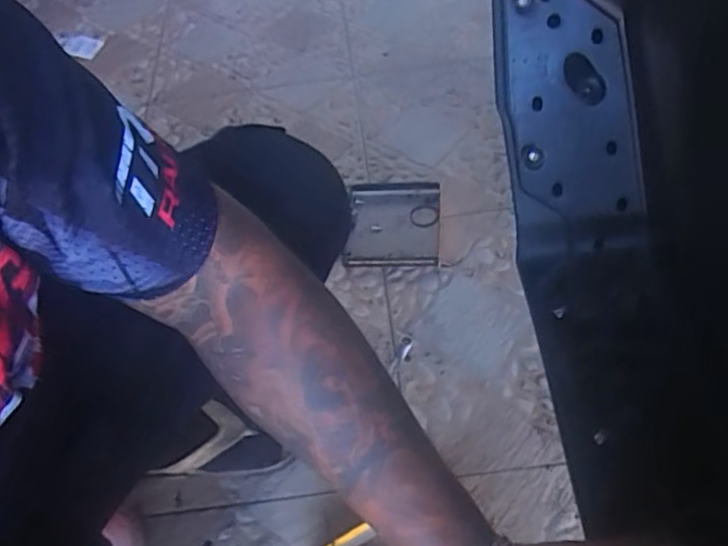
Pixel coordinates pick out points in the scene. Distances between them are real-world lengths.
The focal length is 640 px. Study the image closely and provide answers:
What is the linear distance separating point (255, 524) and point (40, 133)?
54.6 cm

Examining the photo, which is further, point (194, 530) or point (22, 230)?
point (194, 530)

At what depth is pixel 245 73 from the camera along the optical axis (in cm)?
123.3

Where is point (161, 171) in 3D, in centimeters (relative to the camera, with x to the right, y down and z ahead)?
(-10.4, -5.2, 32.6)

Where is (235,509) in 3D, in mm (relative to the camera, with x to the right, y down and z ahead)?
(-143, 263, 711)

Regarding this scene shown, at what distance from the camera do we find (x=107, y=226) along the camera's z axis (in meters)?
0.302

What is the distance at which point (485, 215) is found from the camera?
0.941m

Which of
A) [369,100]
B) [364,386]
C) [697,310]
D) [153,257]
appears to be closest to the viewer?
[153,257]

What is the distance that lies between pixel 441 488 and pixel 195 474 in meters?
0.460

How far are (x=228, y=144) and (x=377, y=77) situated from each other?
737mm

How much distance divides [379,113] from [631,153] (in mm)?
653

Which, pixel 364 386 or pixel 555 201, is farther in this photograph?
pixel 555 201

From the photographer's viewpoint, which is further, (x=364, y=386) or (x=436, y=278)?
(x=436, y=278)

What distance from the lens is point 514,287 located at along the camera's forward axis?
87.6 centimetres

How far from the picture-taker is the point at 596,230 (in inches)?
20.29

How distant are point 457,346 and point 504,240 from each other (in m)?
0.189

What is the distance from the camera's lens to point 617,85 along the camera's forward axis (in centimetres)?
48.7

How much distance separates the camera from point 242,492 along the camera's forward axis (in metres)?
0.725

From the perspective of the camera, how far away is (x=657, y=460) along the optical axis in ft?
1.336

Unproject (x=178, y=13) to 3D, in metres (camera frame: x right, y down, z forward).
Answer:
(-0.406, -0.567, 1.395)

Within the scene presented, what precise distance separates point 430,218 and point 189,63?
0.637m

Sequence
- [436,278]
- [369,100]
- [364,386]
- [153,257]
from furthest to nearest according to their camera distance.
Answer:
1. [369,100]
2. [436,278]
3. [364,386]
4. [153,257]

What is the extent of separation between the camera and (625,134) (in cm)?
49.3
